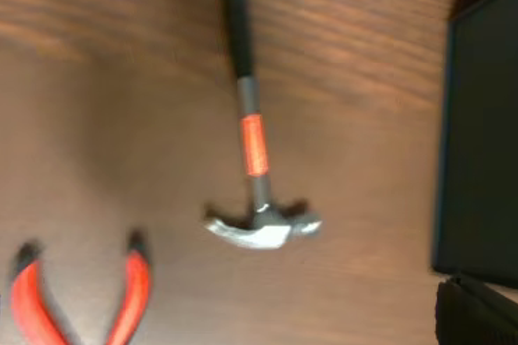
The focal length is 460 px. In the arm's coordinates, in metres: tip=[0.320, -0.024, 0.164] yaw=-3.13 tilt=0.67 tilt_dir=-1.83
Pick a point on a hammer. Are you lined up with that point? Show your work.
Hammer: pixel (275, 226)
Spot straight below the gripper: (153, 249)
Gap right in the image: about 0.069 m
Gap up in the image: about 0.013 m
Image right, in the arm's axes = (cos(yaw), sin(yaw)) = (cos(-3.13), sin(-3.13)) = (-1.000, -0.012)
Image up, in the arm's axes = (-sin(yaw), cos(yaw)) = (0.012, -1.000)
Move = gap right * image right + gap up * image up = 0.069 * (-1.000, -0.012) + 0.013 * (0.012, -1.000) = (-0.069, -0.014) m
Target = tip + move = (0.320, -0.024) + (-0.069, -0.014) = (0.251, -0.038) m
Length of the move = sqrt((-0.069)^2 + (-0.014)^2) = 0.070 m
Lined up (within 0.02 m)? 0.070 >= 0.02, so no
